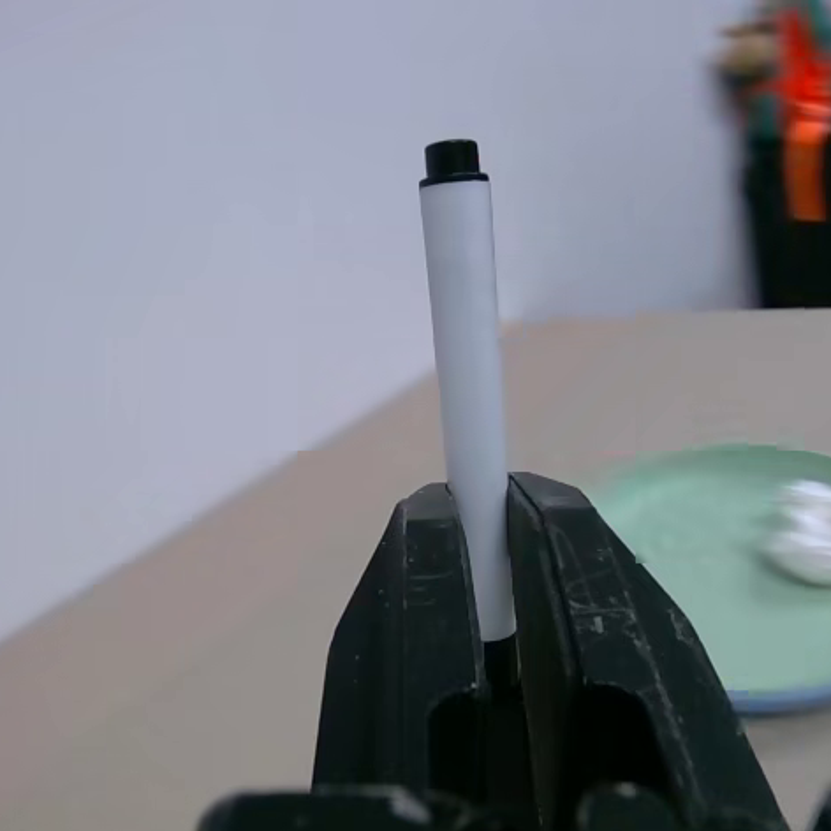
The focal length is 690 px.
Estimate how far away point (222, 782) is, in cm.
33.0
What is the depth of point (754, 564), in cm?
35.5
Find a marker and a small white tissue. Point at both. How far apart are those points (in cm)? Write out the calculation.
Marker: pixel (455, 192), depth ≈ 8.4 cm
Small white tissue: pixel (823, 537), depth ≈ 35.4 cm
Difference in the image plane ≈ 22.5 cm
Depth difference = 35.4 - 8.4 = 27.0 cm
Total distance = sqrt(difference in the image plane^2 + depth difference^2) = sqrt(22.5^2 + 27.0^2) = 35.1 cm
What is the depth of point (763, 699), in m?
0.276
